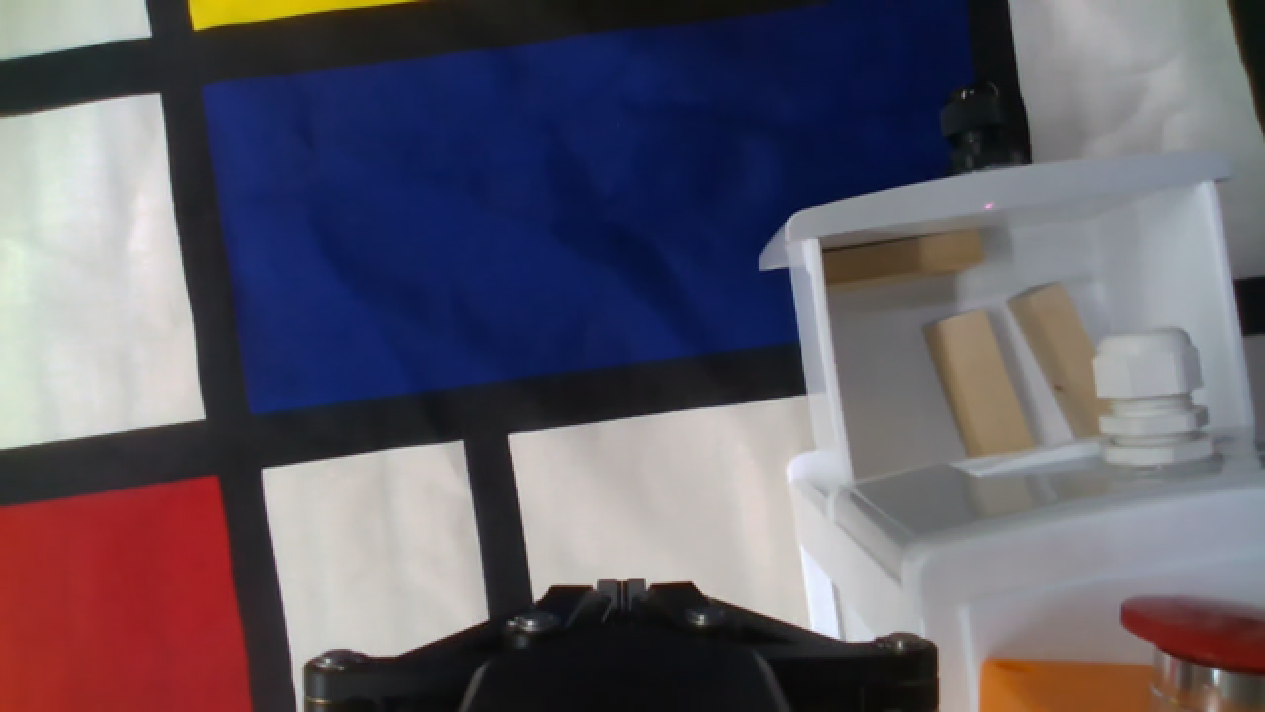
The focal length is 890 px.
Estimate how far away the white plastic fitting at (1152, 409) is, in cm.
25.1
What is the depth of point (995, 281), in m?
0.419
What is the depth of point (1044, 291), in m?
0.390
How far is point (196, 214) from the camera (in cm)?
42.7
